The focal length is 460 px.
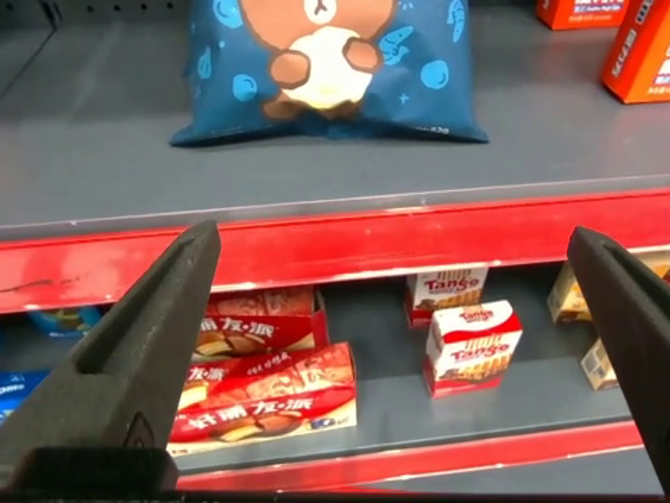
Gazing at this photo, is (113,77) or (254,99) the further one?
(113,77)

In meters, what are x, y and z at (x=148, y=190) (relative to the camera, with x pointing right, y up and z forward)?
(-0.111, 0.037, 0.281)

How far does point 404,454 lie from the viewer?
1.896 ft

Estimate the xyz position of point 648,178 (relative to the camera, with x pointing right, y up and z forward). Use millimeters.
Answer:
(192, 45, 264)

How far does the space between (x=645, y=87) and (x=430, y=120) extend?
173 millimetres

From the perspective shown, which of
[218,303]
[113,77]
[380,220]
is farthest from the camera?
[218,303]

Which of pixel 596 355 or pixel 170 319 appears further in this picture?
pixel 596 355

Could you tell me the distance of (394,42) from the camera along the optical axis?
0.27 metres

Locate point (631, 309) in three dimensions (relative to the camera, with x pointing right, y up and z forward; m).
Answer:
(0.061, -0.012, 0.089)

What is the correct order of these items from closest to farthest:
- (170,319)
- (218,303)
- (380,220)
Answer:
(170,319), (380,220), (218,303)

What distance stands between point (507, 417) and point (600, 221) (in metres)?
0.41

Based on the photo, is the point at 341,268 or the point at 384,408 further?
the point at 384,408

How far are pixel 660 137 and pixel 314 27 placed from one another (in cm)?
24.1

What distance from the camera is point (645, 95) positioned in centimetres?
31.8

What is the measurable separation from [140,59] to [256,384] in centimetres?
35.0

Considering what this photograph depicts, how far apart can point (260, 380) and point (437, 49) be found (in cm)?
40.1

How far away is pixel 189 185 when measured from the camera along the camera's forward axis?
0.28m

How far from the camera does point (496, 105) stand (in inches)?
12.97

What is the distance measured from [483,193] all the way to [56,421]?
0.795ft

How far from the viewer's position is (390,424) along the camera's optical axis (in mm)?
592

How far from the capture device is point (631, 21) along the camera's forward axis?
1.007 ft

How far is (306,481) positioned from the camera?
585mm

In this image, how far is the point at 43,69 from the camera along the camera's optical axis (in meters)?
0.40
